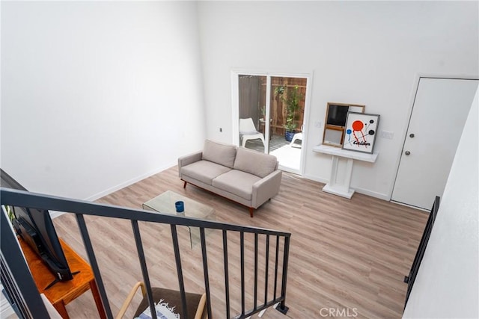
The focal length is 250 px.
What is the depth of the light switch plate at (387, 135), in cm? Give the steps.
Edges: (379, 133), (393, 135)
True size ≈ 23.6 cm
Apparent size = √((393 − 379)² + (135 − 133)²) = 14 px
Distance = focal length × true size ÷ apparent size = 250 × 23.6 ÷ 14 = 421.4 cm
